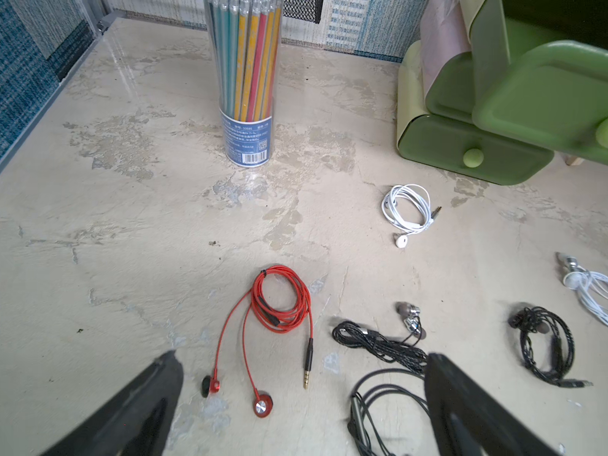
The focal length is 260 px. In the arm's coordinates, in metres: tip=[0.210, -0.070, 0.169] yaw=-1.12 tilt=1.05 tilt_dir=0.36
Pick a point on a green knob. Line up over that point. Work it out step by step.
Green knob: pixel (473, 155)
Going straight down, the gripper lands at: (276, 383)
Gap right in the picture ≈ 0.249 m
Gap up in the picture ≈ 0.251 m
Picture right, in the arm's axes = (cos(yaw), sin(yaw)) = (cos(-1.12), sin(-1.12)) = (0.436, -0.900)
Picture up, in the arm's axes = (-sin(yaw), cos(yaw)) = (0.900, 0.436)
Move = gap right * picture right + gap up * picture up = 0.249 * (0.436, -0.900) + 0.251 * (0.900, 0.436) = (0.334, -0.115) m
New position = tip + move = (0.210, -0.070) + (0.334, -0.115) = (0.544, -0.185) m
Length of the move = sqrt(0.334^2 + (-0.115)^2) = 0.353 m
Lined up before moving (within 0.02 m)? 0.353 >= 0.02, so no
